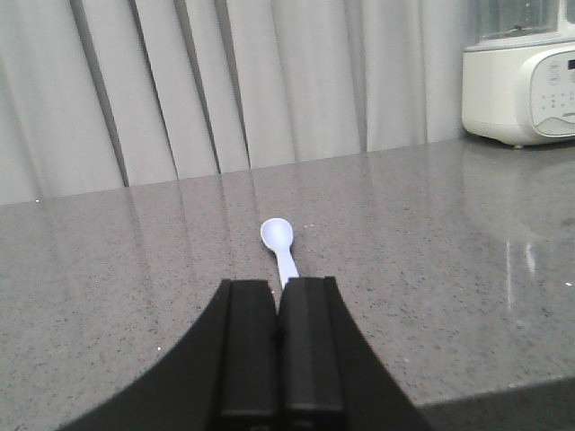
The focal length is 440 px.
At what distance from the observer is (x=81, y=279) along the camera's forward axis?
49.9cm

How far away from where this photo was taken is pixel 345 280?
16.48 inches

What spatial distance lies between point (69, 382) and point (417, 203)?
17.41 inches

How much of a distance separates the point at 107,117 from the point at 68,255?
13.89 inches

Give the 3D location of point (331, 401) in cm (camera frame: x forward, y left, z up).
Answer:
(7.1, -0.9, -3.3)

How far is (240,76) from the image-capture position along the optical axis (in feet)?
2.694

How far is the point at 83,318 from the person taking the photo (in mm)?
418

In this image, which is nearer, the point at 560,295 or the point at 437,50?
the point at 560,295

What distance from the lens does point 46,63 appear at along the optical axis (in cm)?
80.0

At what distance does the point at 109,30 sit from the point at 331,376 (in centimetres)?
83.2

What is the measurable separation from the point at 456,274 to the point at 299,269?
0.483 ft

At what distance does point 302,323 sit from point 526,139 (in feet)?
2.522

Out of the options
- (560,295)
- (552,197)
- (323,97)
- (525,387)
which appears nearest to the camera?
(525,387)

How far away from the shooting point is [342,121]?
0.871m

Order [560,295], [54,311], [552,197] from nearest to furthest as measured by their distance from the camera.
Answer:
1. [560,295]
2. [54,311]
3. [552,197]

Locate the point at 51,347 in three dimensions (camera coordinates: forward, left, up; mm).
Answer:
(378, 189, -128)

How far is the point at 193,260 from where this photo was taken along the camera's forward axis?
0.505 m

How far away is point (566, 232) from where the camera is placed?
45.3 cm

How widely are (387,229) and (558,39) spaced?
45.6 cm

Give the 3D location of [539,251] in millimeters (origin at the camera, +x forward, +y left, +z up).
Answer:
(422, -248, -52)

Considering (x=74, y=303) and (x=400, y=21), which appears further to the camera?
(x=400, y=21)

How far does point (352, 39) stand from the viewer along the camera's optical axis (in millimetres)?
846

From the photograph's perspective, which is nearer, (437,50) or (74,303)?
(74,303)
